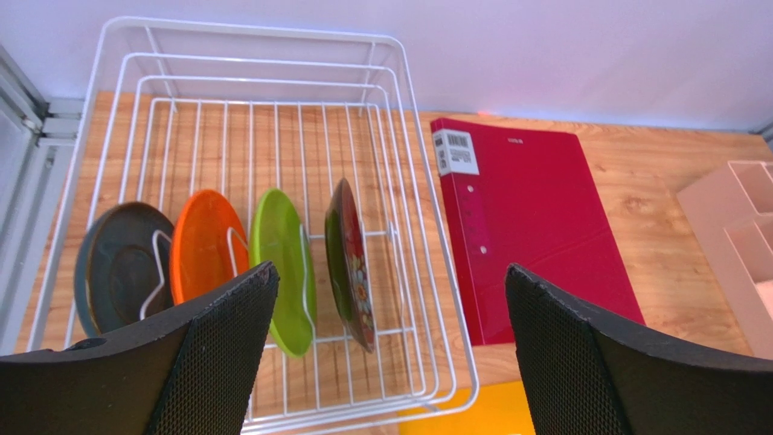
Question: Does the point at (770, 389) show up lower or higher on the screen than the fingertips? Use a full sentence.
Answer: The point at (770, 389) is lower in the shot.

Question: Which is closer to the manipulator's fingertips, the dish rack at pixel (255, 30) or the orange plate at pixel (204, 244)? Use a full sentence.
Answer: Of the two candidates, the dish rack at pixel (255, 30) and the orange plate at pixel (204, 244), the one nearest the TCP is the orange plate.

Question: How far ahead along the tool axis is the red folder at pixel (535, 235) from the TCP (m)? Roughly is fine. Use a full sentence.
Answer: The axial distance from the jaws to the red folder at pixel (535, 235) is 0.24 m.

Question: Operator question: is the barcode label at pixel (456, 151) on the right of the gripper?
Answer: Yes.

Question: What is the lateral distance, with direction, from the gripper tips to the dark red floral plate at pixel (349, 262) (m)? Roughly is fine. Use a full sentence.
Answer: The left-right offset of the dark red floral plate at pixel (349, 262) with respect to the end effector is 0.03 m left.

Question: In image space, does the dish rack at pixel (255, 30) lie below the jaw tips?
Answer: No.

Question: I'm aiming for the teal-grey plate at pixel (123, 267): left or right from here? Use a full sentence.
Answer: Horizontally, the teal-grey plate at pixel (123, 267) is offset from the gripper to the left.

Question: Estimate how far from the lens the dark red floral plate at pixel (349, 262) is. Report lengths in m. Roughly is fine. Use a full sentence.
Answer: From the lens, the dark red floral plate at pixel (349, 262) is about 0.29 m away.

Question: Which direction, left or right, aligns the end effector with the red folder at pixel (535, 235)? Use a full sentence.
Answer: The lateral correction needed for the red folder at pixel (535, 235) is to the right.

